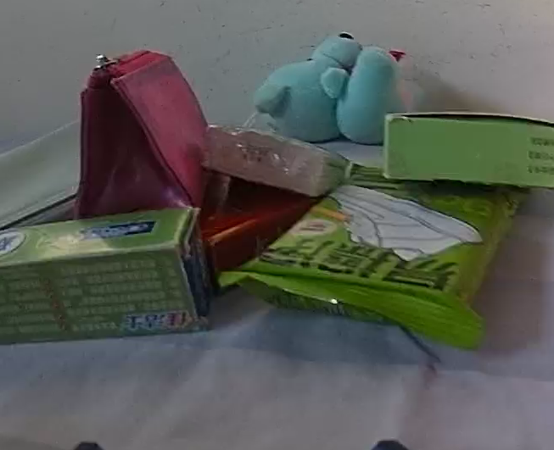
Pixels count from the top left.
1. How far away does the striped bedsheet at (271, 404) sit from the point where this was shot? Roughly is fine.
19 cm.
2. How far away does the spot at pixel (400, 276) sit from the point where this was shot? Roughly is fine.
20 cm.
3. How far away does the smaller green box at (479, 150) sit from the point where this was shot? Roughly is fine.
25 cm.
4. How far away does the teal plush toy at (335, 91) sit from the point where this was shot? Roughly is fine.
40 cm.
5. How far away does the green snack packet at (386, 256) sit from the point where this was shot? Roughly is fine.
22 cm.
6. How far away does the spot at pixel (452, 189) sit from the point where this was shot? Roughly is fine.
27 cm.
